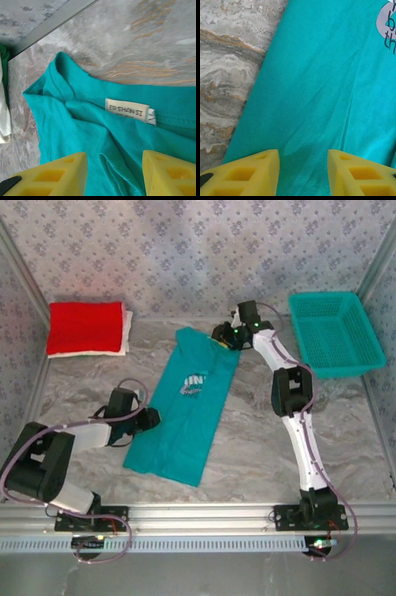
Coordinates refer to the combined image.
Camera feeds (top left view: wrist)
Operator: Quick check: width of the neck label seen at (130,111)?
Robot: 1.2 cm
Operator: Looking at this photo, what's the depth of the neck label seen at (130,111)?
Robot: Approximately 11.6 cm.
